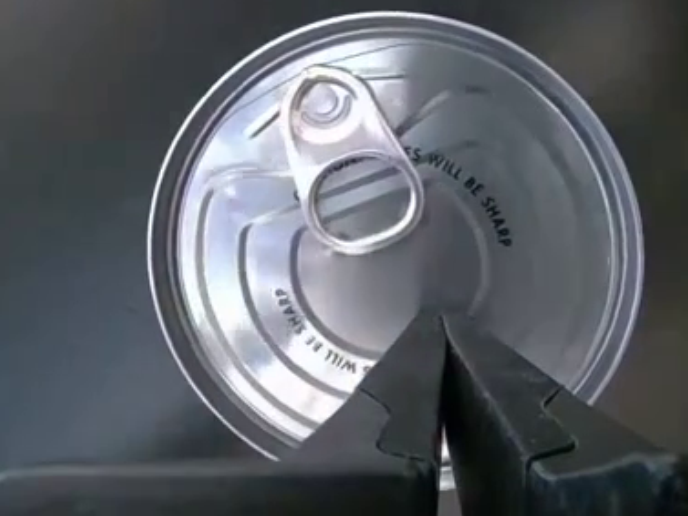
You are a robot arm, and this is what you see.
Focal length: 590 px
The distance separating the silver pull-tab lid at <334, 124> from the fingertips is two inches.
